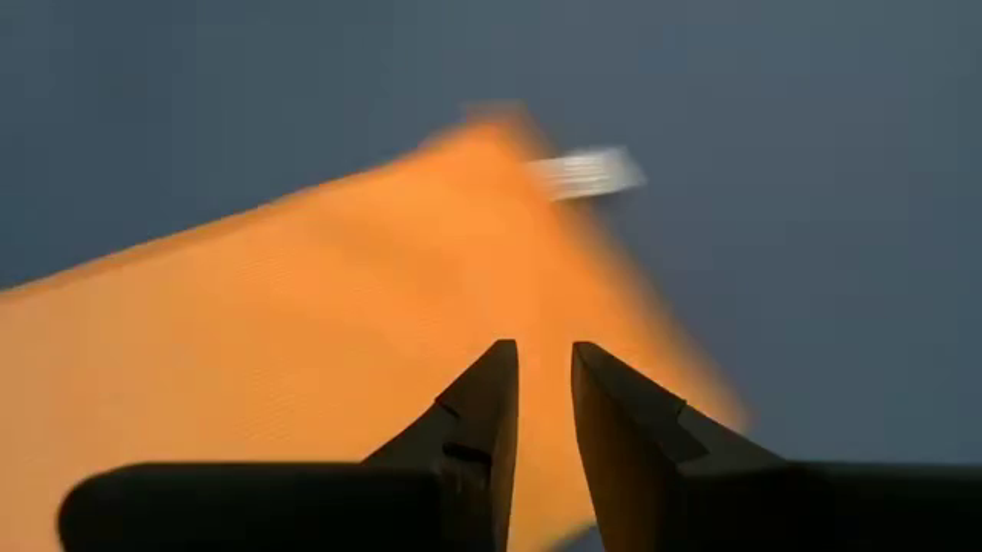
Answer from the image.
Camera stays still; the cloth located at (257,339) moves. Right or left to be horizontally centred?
Right.
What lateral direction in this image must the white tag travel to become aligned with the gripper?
Left.
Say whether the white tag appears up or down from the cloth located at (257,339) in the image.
Up.
